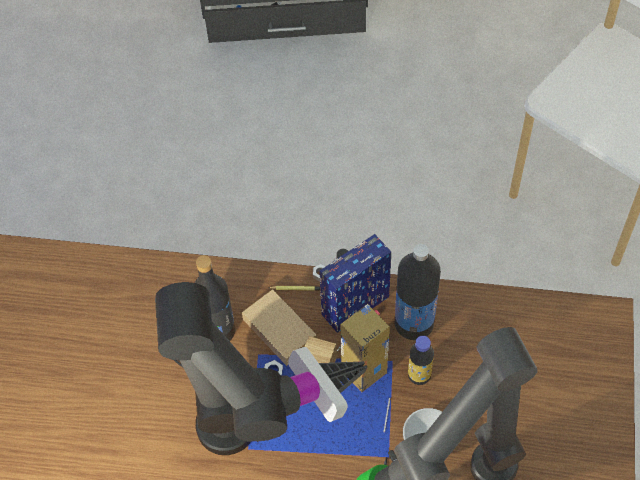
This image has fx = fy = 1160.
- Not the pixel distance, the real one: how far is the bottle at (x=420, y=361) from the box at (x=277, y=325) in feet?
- 1.1 feet
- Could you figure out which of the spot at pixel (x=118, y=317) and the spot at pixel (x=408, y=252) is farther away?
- the spot at pixel (x=408, y=252)
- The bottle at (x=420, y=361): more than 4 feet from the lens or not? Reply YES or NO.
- YES
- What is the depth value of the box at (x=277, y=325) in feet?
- 8.4 feet
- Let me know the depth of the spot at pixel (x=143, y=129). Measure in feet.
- 12.6 feet
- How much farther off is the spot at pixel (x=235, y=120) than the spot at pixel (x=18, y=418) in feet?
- 4.4 feet
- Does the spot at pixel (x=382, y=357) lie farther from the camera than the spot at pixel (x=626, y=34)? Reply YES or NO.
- NO
